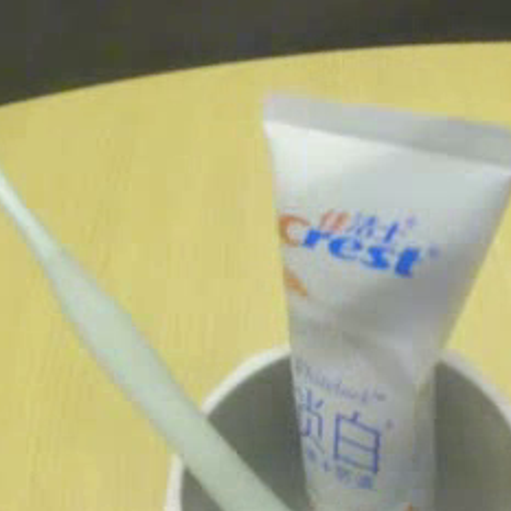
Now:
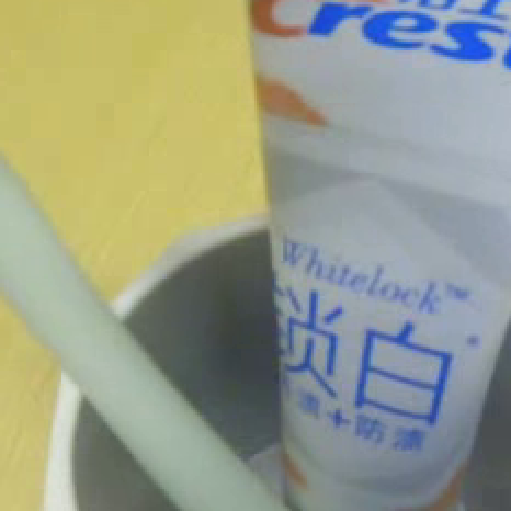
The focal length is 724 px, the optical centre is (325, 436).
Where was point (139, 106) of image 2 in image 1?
out of view
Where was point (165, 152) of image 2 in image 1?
out of view
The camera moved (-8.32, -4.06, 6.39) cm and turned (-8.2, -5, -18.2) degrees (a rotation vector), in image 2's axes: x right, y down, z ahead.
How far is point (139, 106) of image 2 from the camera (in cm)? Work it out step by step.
Same point in image 1: out of view, so can't triangulate
Depth by eye ~ 24.9 cm
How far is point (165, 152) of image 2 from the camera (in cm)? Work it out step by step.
Same point in image 1: out of view, so can't triangulate
Depth by eye ~ 23.7 cm
